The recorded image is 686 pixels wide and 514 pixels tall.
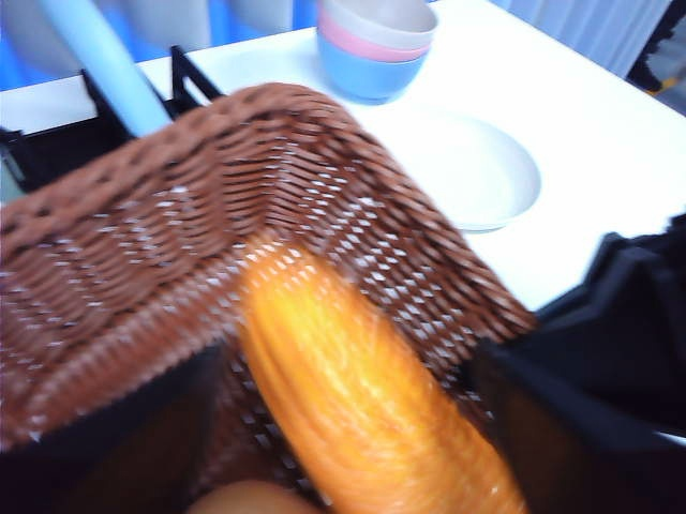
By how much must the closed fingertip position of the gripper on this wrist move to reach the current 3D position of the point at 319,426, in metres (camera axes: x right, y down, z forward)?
(-0.013, 0.044, 0.070)

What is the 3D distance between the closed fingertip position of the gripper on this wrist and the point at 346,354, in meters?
0.090

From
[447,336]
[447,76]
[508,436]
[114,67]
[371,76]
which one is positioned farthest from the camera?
[447,76]

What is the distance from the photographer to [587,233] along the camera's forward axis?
0.537 meters

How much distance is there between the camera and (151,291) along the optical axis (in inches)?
9.57

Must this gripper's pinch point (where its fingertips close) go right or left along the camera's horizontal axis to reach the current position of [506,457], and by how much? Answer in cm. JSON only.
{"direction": "right", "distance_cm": 3.8}

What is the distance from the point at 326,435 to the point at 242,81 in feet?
1.724

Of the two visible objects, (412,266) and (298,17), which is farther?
(298,17)

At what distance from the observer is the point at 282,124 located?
234 mm

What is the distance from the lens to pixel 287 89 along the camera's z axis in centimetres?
23.2

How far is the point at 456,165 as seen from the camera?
1.870 ft

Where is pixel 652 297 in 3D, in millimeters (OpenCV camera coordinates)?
(91, 12, 149)

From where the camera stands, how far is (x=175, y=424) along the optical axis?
105mm

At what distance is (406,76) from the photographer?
1.925 feet

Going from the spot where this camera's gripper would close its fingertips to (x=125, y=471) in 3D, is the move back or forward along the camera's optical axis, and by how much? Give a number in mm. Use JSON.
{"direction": "back", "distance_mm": 45}

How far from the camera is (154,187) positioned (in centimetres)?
21.1

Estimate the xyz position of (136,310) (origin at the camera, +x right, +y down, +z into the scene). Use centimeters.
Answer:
(-10.6, 2.6, 24.1)

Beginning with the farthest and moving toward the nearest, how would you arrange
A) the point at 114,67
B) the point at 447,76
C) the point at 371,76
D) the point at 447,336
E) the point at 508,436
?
1. the point at 447,76
2. the point at 371,76
3. the point at 114,67
4. the point at 447,336
5. the point at 508,436

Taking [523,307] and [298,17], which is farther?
[298,17]

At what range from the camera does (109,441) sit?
0.083 m

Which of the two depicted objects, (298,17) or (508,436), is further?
(298,17)

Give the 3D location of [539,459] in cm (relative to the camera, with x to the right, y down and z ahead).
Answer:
(4.0, 4.3, 10.3)

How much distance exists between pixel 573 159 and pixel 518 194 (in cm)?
14.6

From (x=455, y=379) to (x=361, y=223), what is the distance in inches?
3.45

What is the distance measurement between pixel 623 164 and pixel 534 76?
8.67 inches

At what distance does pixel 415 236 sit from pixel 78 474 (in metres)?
0.171

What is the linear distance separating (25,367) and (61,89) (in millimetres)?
444
